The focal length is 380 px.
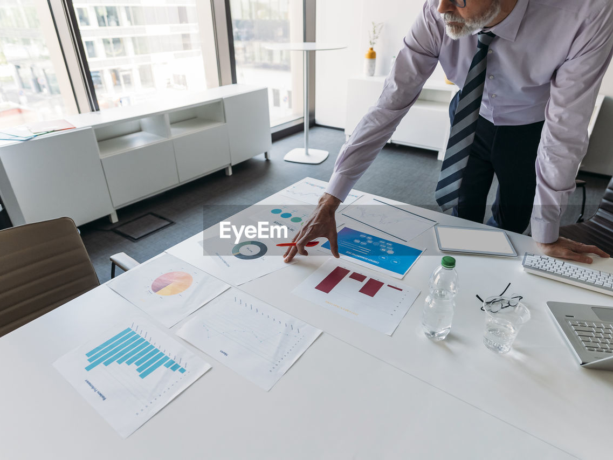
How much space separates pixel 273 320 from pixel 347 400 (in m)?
0.31

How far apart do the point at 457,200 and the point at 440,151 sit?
2585 millimetres

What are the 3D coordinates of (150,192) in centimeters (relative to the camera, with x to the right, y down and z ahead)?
(-130, -31, 315)

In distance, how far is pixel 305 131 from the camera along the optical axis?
4168 millimetres

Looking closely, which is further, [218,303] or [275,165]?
[275,165]

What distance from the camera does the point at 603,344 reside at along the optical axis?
3.08 ft

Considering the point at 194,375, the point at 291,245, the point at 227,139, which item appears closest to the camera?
the point at 194,375

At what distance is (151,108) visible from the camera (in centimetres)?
315

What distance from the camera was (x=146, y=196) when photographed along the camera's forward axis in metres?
3.15

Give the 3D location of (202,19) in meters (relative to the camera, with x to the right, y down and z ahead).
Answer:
(-1.06, -2.15, 3.87)

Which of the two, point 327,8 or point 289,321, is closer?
point 289,321

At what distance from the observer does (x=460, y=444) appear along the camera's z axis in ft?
2.44

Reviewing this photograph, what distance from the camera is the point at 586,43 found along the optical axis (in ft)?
3.89

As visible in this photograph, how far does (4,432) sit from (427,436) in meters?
0.85

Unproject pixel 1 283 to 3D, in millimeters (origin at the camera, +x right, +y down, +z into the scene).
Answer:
(-1003, 178, 1247)

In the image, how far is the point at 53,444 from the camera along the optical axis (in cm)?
74

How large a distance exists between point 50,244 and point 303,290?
94 centimetres

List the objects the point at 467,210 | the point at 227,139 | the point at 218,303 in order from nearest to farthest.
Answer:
the point at 218,303
the point at 467,210
the point at 227,139

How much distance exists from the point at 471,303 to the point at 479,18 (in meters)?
0.93

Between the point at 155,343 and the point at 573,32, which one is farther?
the point at 573,32

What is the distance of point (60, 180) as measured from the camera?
2575 mm

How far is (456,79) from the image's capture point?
1593 mm

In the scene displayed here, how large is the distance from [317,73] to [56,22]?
3.18 metres
